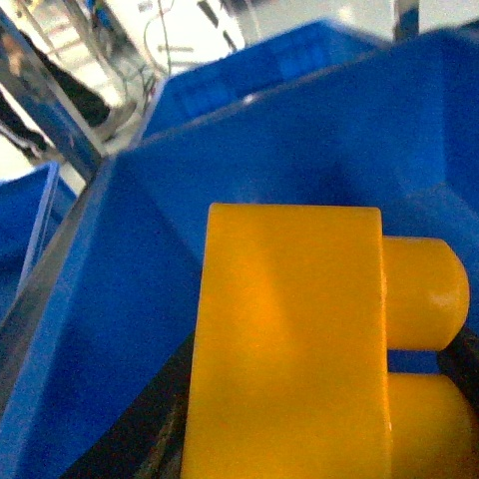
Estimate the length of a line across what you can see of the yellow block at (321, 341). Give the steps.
True size ≈ 5.1 cm
Edges: (195, 341), (451, 341)
Apparent size = 451 - 195 = 256 px
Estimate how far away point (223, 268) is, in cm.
7.7
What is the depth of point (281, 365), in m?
0.07
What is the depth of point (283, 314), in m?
0.07
